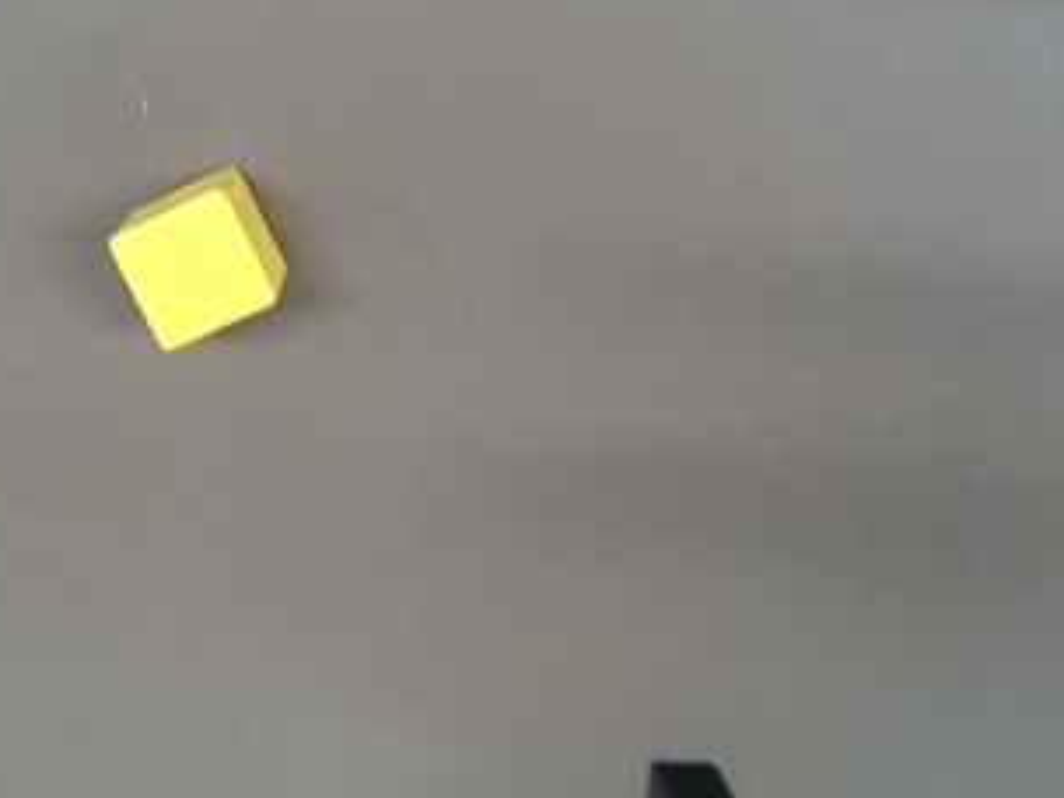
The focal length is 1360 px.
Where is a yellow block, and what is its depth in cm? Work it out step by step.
Position in the image: (197, 260)
Edges: (133, 291), (266, 228)
Span in pixels = √((266 - 133)² + (291 - 228)²) = 147 px
Actual span ≈ 5.6 cm
Depth = focal length · actual span / span in pixels = 1360 · 5.6 / 147 = 51.8 cm
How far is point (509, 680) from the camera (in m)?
0.611
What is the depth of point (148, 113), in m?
0.549
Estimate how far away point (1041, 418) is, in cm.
56.9
